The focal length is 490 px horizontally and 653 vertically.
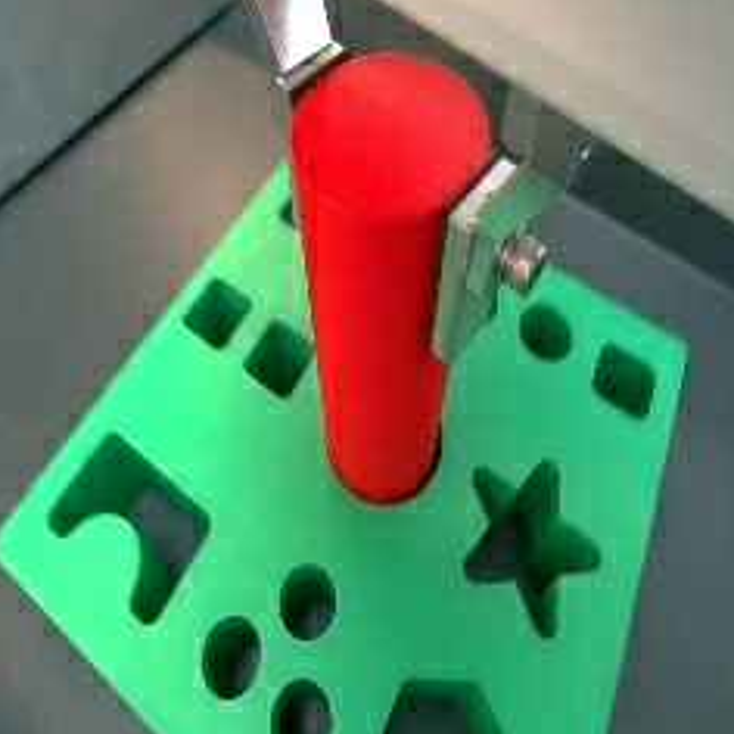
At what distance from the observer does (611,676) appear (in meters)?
0.179

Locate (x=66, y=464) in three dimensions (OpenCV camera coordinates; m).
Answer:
(-0.131, 0.032, 0.208)

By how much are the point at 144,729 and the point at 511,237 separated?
0.218 metres

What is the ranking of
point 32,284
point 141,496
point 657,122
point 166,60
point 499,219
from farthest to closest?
point 166,60 → point 32,284 → point 141,496 → point 499,219 → point 657,122

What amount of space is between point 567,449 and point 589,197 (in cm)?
18.7

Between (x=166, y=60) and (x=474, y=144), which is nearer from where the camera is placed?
(x=474, y=144)

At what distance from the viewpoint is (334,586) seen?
191mm

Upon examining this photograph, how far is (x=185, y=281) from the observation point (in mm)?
315

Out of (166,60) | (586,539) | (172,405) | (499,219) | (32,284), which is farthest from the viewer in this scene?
(166,60)

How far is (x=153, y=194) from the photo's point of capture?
1.138 ft

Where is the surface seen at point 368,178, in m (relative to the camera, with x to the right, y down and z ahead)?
(0.000, -0.034, 0.116)

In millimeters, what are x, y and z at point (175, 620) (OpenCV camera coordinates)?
(-73, 73, 183)

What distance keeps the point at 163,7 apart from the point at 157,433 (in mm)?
328

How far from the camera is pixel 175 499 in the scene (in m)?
0.231

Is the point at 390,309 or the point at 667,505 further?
the point at 667,505

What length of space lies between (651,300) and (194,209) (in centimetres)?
31.2

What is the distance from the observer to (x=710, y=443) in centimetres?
27.4

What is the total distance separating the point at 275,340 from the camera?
0.248 meters

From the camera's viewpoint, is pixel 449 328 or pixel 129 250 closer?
pixel 449 328

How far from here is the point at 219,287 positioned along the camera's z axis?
254 millimetres

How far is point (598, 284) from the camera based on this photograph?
1.048 feet

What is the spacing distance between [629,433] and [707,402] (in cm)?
10.4

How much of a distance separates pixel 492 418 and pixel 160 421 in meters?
0.151
